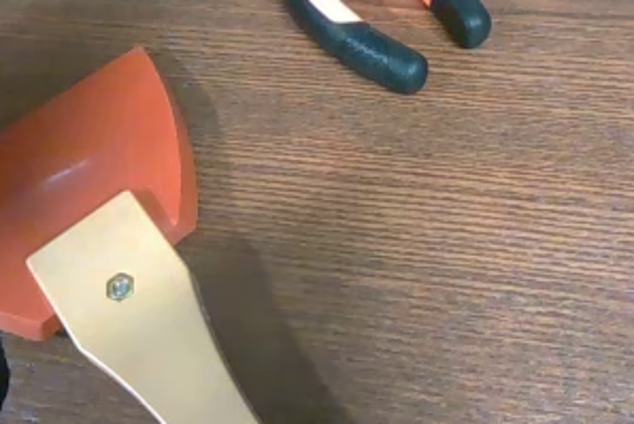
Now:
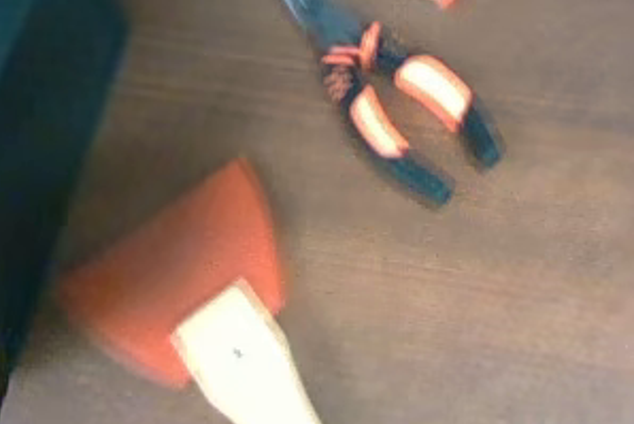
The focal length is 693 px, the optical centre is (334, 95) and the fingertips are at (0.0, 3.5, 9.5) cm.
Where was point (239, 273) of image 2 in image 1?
[131, 183]
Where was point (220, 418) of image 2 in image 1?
[98, 374]
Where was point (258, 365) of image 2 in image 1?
[149, 302]
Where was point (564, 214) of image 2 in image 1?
[580, 96]
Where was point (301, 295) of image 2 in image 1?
[221, 209]
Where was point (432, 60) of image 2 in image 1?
out of view
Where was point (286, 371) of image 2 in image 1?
[189, 309]
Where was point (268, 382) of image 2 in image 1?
[163, 324]
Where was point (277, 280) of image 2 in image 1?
[183, 189]
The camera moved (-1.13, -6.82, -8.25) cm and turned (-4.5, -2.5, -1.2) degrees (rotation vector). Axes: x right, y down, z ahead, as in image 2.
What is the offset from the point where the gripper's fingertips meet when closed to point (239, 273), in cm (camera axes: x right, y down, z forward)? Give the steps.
In image 1: (131, 183)
Lens distortion: small
With the camera's turn undone = (131, 183) rotated by (4.5, 2.5, 1.2) degrees = (163, 124)
Disparity in y = 124 - 273 = -149 px
Pixels from centre = 124 - 95 = 29 px
Depth = (focal length × move down - pixels from centre × move ahead) / disparity = (693 × (-6.82) - 29 × (-8.25)) / (-149) = (-4726.26 - (-239.25)) / (-149) = -4487.01 / (-149) = 30.1 cm
Right of the camera = (x - centre x) × depth / focal length = (239 - 334) × 30.1 / 693 = -4.1 cm
Down from the camera = (y - centre y) × depth / focal length = (273 - 95) × 30.1 / 693 = 7.7 cm
From the fingertips = (right, down, depth) - fingertips = (-4.1, 7.7, 30.1) - (0.0, 3.5, 9.5) = (-4.1, 4.2, 20.6) cm
Between the fingers? no
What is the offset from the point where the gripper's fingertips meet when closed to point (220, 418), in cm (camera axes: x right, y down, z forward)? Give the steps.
In image 1: (98, 374)
Lens distortion: small
With the camera's turn undone = (98, 374) rotated by (4.5, 2.5, 1.2) degrees = (132, 305)
Disparity in y = 305 - 418 = -113 px
Pixels from centre = 305 - 95 = 210 px
Depth = (focal length × move down - pixels from centre × move ahead) / disparity = (693 × (-6.82) - 210 × (-8.25)) / (-113) = (-4726.26 - (-1732.5)) / (-113) = -2993.76 / (-113) = 26.5 cm
Right of the camera = (x - centre x) × depth / focal length = (220 - 334) × 26.5 / 693 = -4.4 cm
Down from the camera = (y - centre y) × depth / focal length = (418 - 95) × 26.5 / 693 = 12.4 cm
From the fingertips = (right, down, depth) - fingertips = (-4.4, 12.4, 26.5) - (0.0, 3.5, 9.5) = (-4.4, 8.9, 17.0) cm
Between the fingers? no
